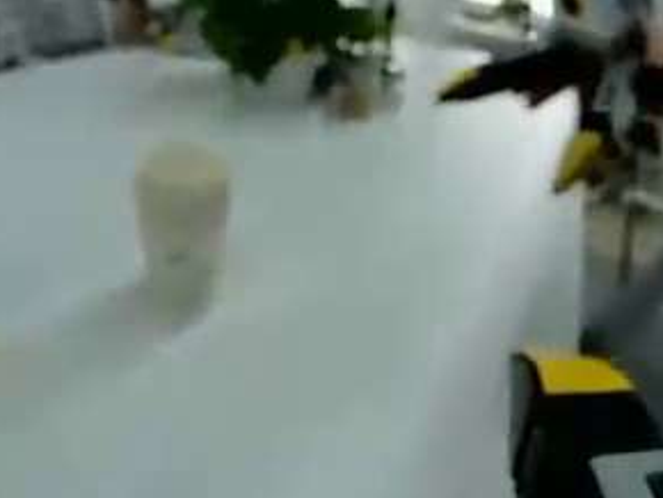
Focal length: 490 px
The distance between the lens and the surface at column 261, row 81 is 81.6 centimeters.
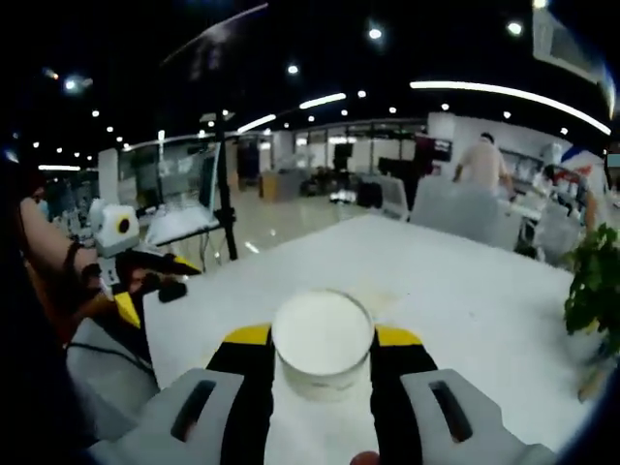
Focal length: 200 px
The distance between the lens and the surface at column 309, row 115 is 553.9 centimeters.
